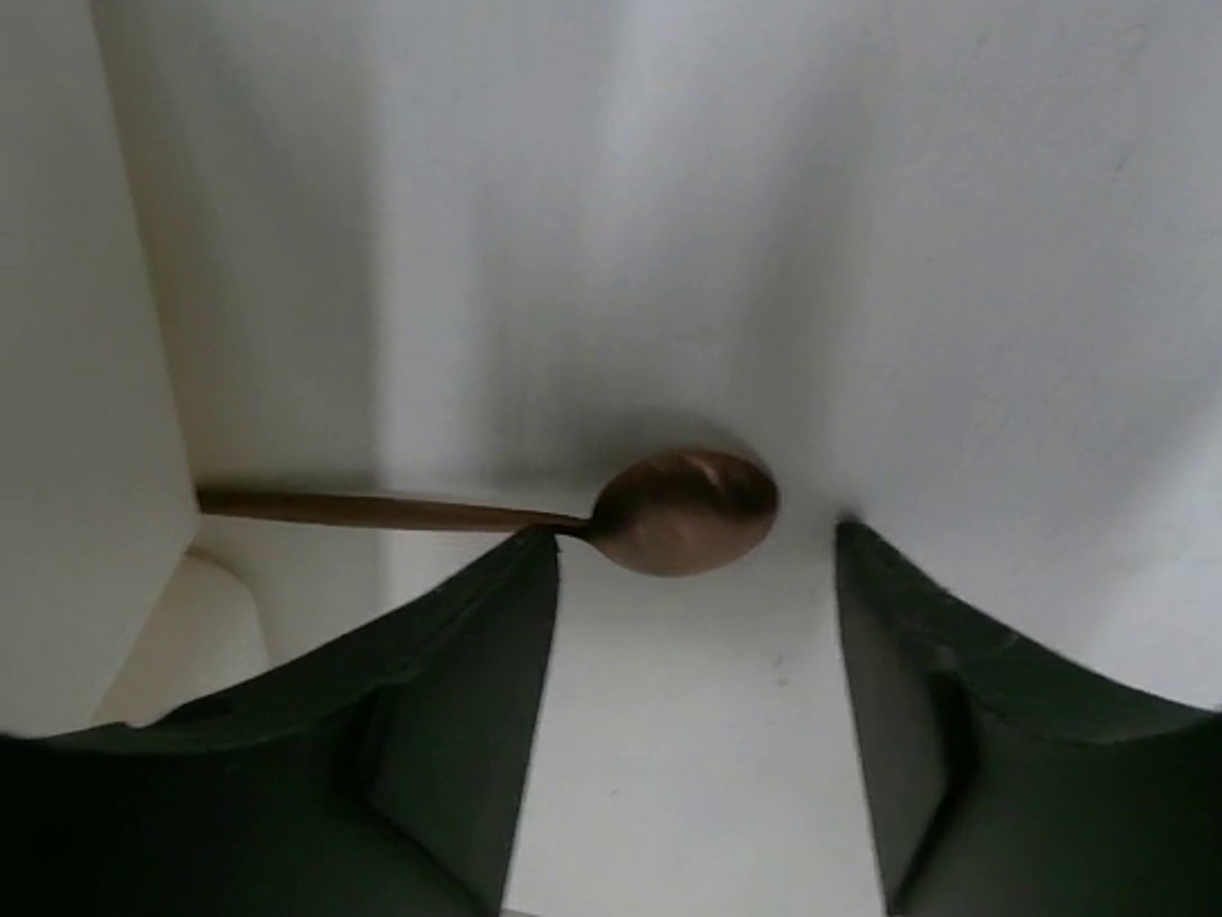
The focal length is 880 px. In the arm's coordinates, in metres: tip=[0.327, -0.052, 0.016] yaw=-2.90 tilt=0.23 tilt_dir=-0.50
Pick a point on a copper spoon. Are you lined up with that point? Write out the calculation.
Copper spoon: at (686, 511)
Where the gripper would land: (690, 542)
Error right in the picture ≈ 0.001 m
Error up in the picture ≈ 0.012 m
Picture right, in the arm's axes = (cos(yaw), sin(yaw)) = (cos(-2.90), sin(-2.90)) = (-0.971, -0.239)
Picture up, in the arm's axes = (-sin(yaw), cos(yaw)) = (0.239, -0.971)
Move = error right · picture right + error up · picture up = 0.001 · (-0.971, -0.239) + 0.012 · (0.239, -0.971) = (0.002, -0.012) m
New position = tip + move = (0.327, -0.052) + (0.002, -0.012) = (0.329, -0.064) m
Distance to move = √(0.002² + (-0.012)²) = 0.012 m
Lined up (within 0.02 m)? 0.012 < 0.02, so yes
